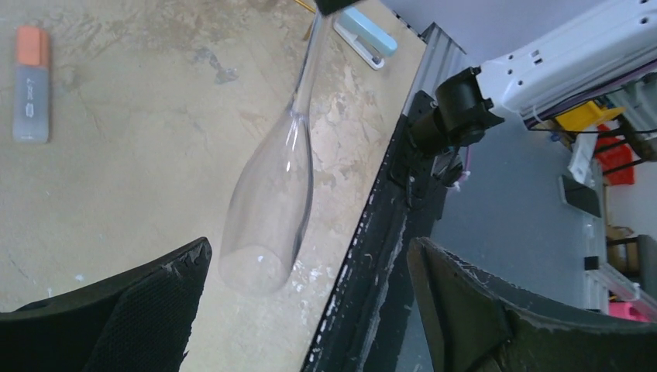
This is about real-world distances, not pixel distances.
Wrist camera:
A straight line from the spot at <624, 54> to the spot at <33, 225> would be 577 mm long.
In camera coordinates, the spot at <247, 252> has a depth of 368 mm.
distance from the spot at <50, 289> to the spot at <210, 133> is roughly 208 mm
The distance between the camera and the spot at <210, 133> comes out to 388 mm.
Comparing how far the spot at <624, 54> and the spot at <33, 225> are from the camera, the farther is the spot at <624, 54>.
